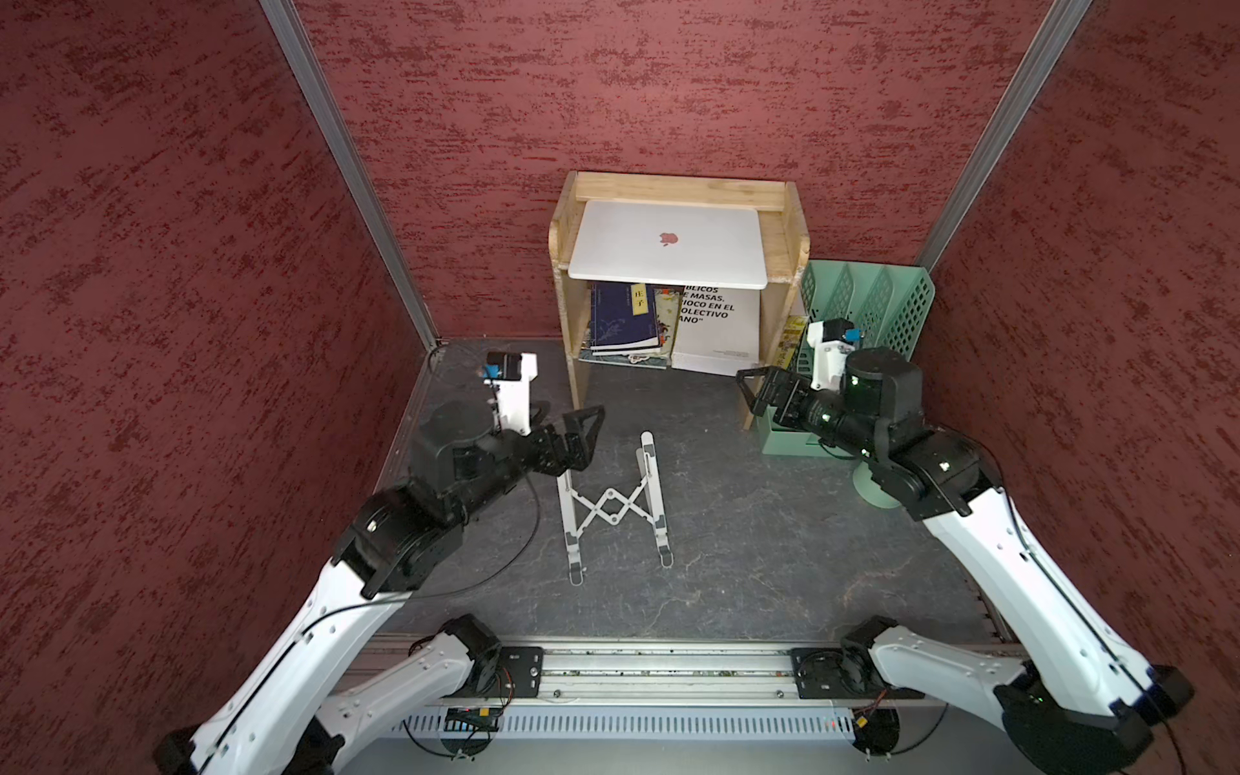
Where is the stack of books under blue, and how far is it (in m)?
(631, 324), 0.923 m
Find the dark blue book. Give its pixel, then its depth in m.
(623, 314), 0.950 m
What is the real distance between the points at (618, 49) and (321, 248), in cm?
61.7
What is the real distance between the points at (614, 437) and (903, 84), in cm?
84.5
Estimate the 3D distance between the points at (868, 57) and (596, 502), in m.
0.890
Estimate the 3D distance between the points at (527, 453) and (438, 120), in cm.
68.8
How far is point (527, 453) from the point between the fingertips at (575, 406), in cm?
11.6
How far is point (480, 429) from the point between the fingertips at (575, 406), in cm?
20.4
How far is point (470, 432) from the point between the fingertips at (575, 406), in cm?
21.0
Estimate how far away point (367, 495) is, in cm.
99.9
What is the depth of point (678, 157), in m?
0.893
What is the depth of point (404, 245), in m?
1.052
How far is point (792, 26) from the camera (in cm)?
73.3
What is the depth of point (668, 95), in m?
0.807
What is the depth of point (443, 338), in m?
1.254
